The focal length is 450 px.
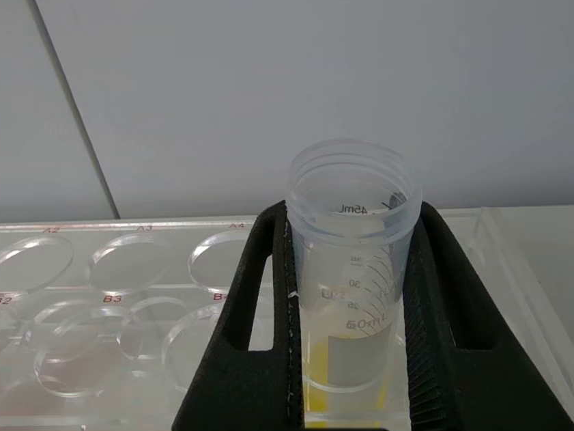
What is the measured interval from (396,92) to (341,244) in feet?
0.543

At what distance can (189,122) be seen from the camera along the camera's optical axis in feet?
0.891

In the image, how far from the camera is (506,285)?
0.229 meters

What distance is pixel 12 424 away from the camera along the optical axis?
173mm

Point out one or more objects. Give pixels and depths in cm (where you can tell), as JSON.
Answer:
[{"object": "yellow-pigment tube", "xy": [347, 289], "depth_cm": 12.6}, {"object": "rack", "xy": [74, 254]}]

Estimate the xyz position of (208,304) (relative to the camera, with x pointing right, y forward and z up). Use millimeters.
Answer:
(-39, 225, -45)

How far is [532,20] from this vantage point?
0.759 feet

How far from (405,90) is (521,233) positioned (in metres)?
0.111

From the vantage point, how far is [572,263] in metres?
0.238

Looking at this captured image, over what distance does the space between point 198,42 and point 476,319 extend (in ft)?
0.676

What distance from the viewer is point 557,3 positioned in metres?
0.226

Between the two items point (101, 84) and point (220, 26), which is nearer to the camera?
point (220, 26)

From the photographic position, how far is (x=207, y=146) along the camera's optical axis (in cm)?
28.1

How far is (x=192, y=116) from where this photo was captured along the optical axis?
27.0 centimetres

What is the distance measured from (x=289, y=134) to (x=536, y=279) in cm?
16.3

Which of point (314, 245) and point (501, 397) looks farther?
point (314, 245)

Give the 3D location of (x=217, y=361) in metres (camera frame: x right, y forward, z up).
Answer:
(-0.014, 0.092, -0.030)

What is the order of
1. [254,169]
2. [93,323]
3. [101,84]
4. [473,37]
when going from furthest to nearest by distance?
[254,169]
[101,84]
[473,37]
[93,323]
